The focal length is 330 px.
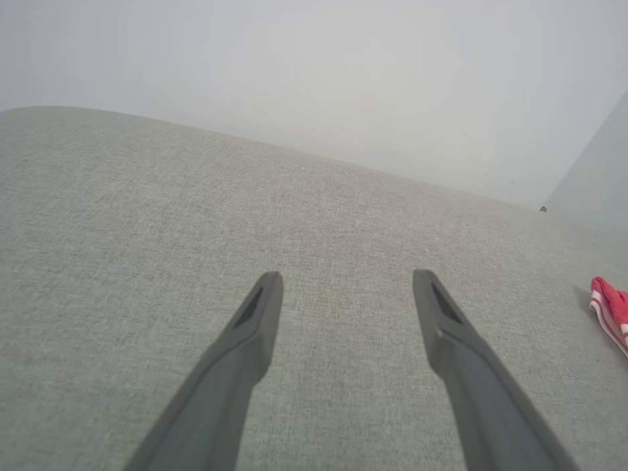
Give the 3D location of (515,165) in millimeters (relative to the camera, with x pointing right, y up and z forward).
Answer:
(418, 146, 632)

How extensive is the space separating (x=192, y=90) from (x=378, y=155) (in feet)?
1.19

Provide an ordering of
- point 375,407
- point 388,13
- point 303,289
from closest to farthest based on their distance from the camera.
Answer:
point 375,407 → point 303,289 → point 388,13

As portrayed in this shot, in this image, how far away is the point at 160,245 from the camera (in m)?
0.23

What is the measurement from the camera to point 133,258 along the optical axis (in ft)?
0.72

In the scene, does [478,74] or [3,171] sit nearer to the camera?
[3,171]

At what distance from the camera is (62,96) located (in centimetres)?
63.2

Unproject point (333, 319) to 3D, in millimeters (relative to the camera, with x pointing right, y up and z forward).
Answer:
(12, -51, 204)

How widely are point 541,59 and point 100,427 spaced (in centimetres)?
71.6

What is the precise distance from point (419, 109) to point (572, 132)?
0.32 meters

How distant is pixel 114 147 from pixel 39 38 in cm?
44.6

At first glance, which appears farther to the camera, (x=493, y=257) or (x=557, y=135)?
(x=557, y=135)

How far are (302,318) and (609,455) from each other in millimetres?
197

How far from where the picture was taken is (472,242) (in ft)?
0.97

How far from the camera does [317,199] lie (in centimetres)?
30.7

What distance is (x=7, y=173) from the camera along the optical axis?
0.27 meters

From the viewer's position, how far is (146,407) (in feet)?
0.51

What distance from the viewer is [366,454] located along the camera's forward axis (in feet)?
0.51

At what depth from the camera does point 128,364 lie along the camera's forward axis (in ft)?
0.56

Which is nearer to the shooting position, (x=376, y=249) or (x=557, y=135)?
(x=376, y=249)

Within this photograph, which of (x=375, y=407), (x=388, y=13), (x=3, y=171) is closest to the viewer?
(x=375, y=407)

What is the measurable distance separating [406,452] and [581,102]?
695 millimetres

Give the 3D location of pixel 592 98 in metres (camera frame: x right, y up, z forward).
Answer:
(0.519, 0.256, 0.536)
